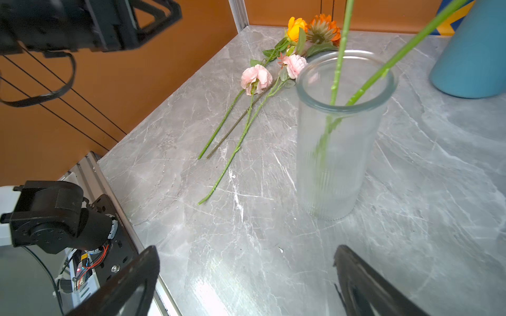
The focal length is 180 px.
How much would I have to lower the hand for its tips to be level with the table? 19.3 centimetres
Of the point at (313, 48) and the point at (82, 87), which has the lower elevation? the point at (313, 48)
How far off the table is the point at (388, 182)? 0.0 centimetres
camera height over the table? 29.5 centimetres
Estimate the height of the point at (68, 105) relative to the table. 12.3 centimetres
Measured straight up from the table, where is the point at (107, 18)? 26.8 centimetres
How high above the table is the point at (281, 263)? 0.0 centimetres
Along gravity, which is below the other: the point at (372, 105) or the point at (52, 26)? the point at (372, 105)
